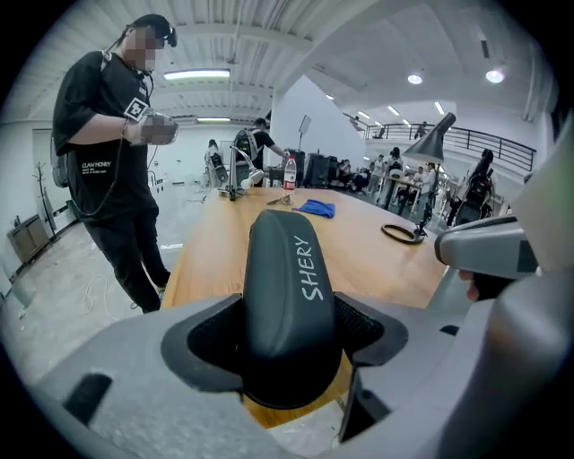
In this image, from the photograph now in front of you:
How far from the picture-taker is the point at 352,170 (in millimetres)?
4214

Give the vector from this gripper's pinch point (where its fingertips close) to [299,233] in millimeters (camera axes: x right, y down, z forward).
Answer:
(3, -49, 5)

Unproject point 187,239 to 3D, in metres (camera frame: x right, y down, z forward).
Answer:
(-0.239, 0.027, 0.288)

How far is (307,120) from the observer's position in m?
2.493

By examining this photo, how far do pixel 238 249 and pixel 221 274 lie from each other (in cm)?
7.7

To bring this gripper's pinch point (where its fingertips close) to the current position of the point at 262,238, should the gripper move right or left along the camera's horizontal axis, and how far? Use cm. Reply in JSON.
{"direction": "left", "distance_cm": 2.8}

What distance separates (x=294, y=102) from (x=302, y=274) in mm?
4026

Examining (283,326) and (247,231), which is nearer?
(283,326)

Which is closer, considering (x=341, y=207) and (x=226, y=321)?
(x=226, y=321)

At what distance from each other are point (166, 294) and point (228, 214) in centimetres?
33.0

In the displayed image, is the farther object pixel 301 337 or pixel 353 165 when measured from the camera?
pixel 353 165

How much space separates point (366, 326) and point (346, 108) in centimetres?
601.1

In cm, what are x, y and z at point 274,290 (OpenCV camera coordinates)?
(-0.7, 4.0, 8.3)

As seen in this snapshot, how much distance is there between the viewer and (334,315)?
7.9 cm

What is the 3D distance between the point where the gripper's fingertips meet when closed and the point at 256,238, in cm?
5.6

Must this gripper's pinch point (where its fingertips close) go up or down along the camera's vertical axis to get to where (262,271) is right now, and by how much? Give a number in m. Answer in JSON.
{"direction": "up", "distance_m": 0.022}

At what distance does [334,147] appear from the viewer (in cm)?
365.4

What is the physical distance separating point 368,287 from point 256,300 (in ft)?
0.714

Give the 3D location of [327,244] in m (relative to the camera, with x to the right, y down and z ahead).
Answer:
(0.106, 0.040, 0.334)

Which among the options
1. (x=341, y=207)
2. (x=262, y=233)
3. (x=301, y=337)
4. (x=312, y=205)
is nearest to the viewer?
(x=301, y=337)

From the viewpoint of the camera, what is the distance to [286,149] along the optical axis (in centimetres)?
306.8

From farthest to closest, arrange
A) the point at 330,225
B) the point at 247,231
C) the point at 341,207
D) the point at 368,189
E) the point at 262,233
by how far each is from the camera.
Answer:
the point at 368,189 > the point at 341,207 > the point at 330,225 > the point at 247,231 > the point at 262,233

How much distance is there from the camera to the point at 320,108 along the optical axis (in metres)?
2.954

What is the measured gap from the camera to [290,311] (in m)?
0.072

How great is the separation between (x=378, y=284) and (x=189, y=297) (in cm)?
32.1

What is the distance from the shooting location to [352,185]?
4.051 m

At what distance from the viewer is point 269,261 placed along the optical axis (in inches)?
3.91
